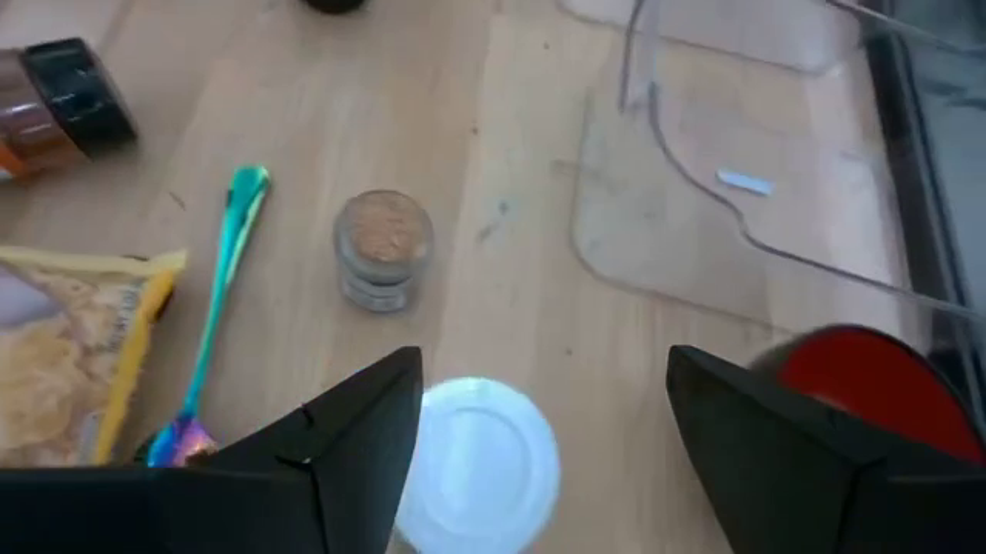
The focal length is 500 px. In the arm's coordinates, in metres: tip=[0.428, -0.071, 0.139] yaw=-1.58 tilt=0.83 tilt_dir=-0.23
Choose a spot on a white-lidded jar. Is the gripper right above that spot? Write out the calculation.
White-lidded jar: at (479, 459)
Where the gripper would land: (510, 389)
Gap right in the image ≈ -0.009 m
Gap up in the image ≈ -0.018 m
Image right, in the arm's axes = (cos(yaw), sin(yaw)) = (cos(-1.58), sin(-1.58)) = (-0.009, -1.000)
Image up, in the arm's axes = (-sin(yaw), cos(yaw)) = (1.000, -0.009)
Move = gap right × image right + gap up × image up = -0.009 × (-0.009, -1.000) + (-0.018) × (1.000, -0.009) = (-0.018, 0.009) m
New position = tip + move = (0.428, -0.071) + (-0.018, 0.009) = (0.410, -0.062) m
Distance to move = √((-0.018)² + 0.009²) = 0.02012 m
Lined up (within 0.02 m)? 0.02012 ≥ 0.02, so no
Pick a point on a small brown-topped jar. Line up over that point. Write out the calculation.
Small brown-topped jar: at (382, 245)
Where the gripper would land: (510, 389)
Gap right in the image ≈ -0.039 m
Gap up in the image ≈ 0.061 m
Image right, in the arm's axes = (cos(yaw), sin(yaw)) = (cos(-1.58), sin(-1.58)) = (-0.009, -1.000)
Image up, in the arm's axes = (-sin(yaw), cos(yaw)) = (1.000, -0.009)
Move = gap right × image right + gap up × image up = -0.039 × (-0.009, -1.000) + 0.061 × (1.000, -0.009) = (0.061, 0.038) m
New position = tip + move = (0.428, -0.071) + (0.061, 0.038) = (0.489, -0.033) m
Distance to move = √(0.061² + 0.038²) = 0.072 m
Lined up already (within 0.02 m)? 0.072 ≥ 0.02, so no
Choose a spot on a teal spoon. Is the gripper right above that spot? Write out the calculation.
Teal spoon: at (216, 308)
Where the gripper would land: (510, 389)
Gap right in the image ≈ -0.105 m
Gap up in the image ≈ 0.047 m
Image right, in the arm's axes = (cos(yaw), sin(yaw)) = (cos(-1.58), sin(-1.58)) = (-0.009, -1.000)
Image up, in the arm's axes = (-sin(yaw), cos(yaw)) = (1.000, -0.009)
Move = gap right × image right + gap up × image up = -0.105 × (-0.009, -1.000) + 0.047 × (1.000, -0.009) = (0.048, 0.105) m
New position = tip + move = (0.428, -0.071) + (0.048, 0.105) = (0.476, 0.034) m
Distance to move = √(0.048² + 0.105²) = 0.115 m
Lined up (within 0.02 m)? 0.115 ≥ 0.02, so no
